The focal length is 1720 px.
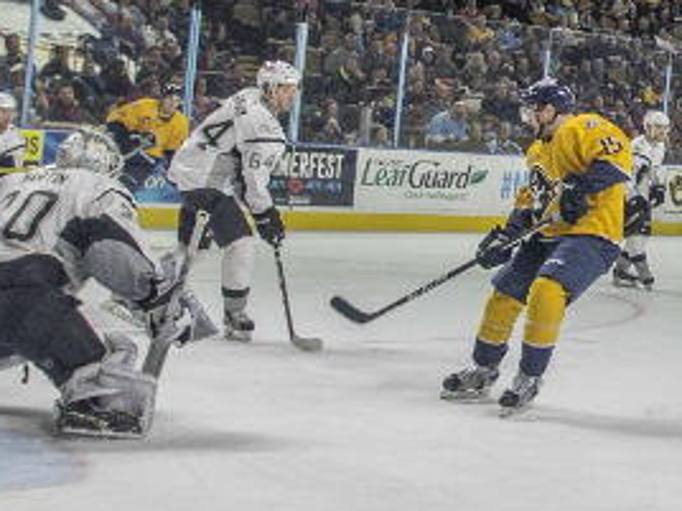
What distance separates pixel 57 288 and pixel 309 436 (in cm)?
103

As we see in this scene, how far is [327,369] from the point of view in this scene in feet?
25.2

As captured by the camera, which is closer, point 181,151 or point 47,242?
point 47,242

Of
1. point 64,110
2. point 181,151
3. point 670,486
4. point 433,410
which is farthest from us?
point 64,110

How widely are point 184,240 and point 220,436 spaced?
12.5 feet

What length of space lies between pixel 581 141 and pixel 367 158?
10.9 meters

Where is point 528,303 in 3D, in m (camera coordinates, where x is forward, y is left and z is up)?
(6.99, -0.75, -0.20)

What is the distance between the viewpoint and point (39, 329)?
5.42m

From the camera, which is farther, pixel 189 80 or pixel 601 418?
pixel 189 80

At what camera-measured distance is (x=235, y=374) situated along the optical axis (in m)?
7.32

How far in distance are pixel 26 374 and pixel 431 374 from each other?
94.3 inches

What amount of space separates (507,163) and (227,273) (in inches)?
428

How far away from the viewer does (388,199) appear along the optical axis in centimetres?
1801

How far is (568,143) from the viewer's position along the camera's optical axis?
22.6 ft

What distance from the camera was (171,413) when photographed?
242 inches

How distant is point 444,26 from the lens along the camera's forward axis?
17.9m

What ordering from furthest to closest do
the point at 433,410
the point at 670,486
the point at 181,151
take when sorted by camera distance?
the point at 181,151
the point at 433,410
the point at 670,486

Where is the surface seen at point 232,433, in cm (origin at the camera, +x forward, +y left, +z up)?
(585, 37, -61)

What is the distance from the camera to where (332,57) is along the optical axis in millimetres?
17094

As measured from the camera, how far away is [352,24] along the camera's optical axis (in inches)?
674

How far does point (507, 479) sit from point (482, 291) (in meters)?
7.03

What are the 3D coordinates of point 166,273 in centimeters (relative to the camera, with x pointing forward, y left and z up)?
(566, 57, -6)
